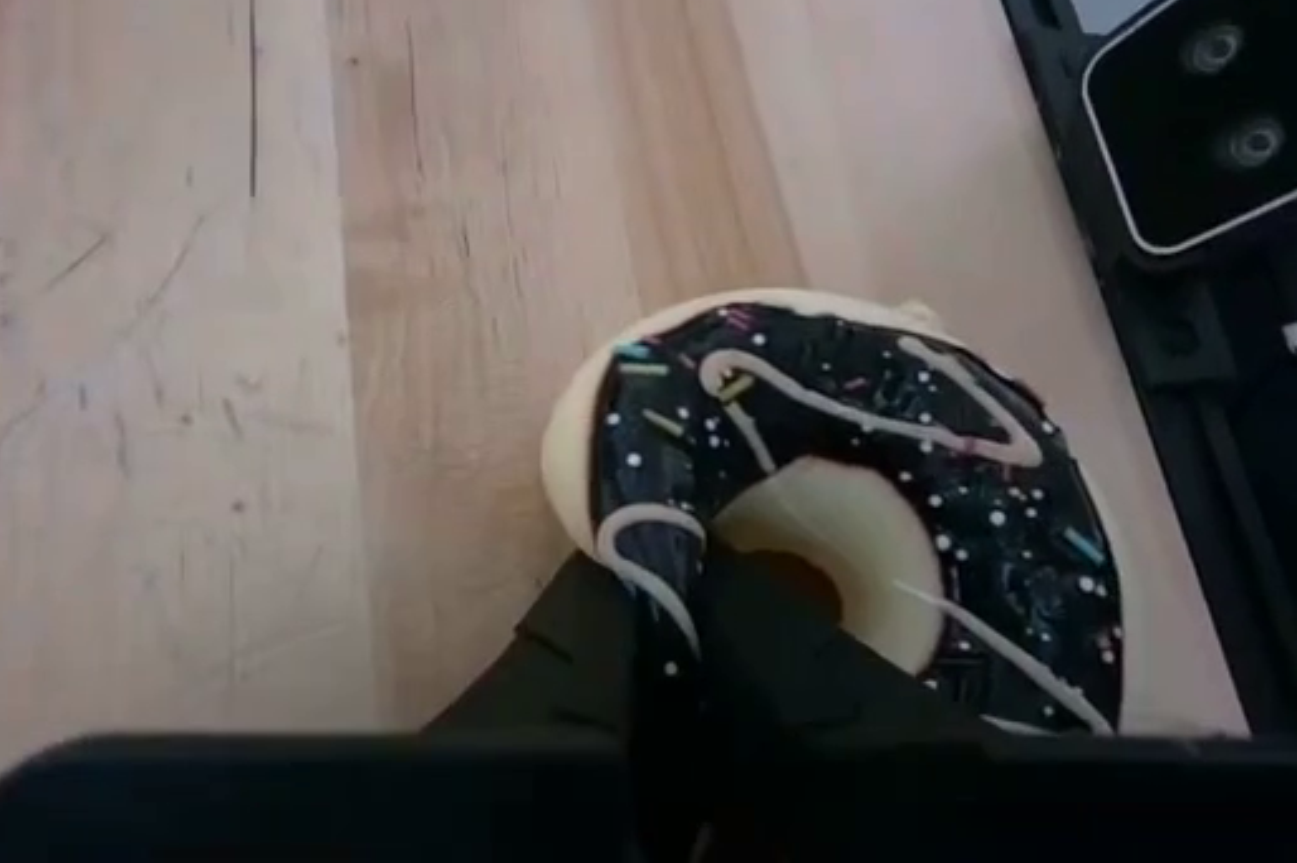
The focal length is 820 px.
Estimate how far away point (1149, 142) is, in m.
0.14
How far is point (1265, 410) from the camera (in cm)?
14.6
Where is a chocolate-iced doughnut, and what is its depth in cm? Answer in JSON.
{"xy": [783, 420], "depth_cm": 9.3}
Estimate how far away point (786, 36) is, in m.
0.14
